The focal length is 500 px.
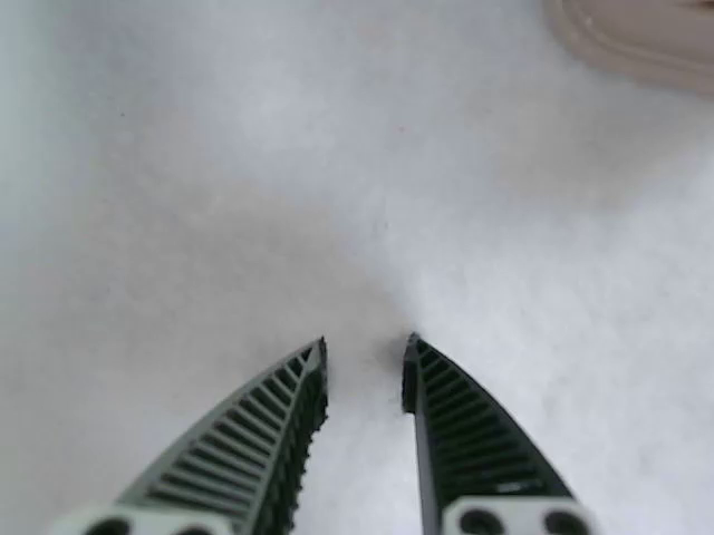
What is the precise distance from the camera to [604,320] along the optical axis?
0.396 feet

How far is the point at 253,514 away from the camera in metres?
0.08

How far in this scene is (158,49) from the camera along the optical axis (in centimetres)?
12.4

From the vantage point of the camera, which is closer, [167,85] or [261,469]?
[261,469]

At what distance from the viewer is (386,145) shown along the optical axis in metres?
0.12

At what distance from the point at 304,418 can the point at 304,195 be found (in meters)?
0.05

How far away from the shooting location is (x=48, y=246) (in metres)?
0.14

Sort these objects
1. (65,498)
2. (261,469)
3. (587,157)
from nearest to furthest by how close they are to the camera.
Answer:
(261,469)
(587,157)
(65,498)

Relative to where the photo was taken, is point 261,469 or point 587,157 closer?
point 261,469

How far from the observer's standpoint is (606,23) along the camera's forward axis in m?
0.11

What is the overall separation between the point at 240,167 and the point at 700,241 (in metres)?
0.11

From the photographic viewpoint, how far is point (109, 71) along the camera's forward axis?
0.13 metres

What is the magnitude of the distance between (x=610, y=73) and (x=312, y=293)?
0.09 m

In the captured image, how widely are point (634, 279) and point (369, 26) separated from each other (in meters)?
0.09

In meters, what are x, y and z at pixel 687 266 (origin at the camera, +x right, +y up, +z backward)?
(0.076, 0.000, -0.116)

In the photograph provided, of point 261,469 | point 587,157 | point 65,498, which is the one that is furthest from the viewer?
point 65,498

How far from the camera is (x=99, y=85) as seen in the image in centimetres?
12.8

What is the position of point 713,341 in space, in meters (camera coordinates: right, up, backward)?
(0.083, -0.017, -0.118)

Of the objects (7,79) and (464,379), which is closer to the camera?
(464,379)

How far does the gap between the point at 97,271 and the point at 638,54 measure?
0.461 feet

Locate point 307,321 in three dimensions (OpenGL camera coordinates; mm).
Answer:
(-13, -14, -130)

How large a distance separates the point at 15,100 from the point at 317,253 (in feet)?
0.29

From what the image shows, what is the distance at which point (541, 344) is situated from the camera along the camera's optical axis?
124 mm
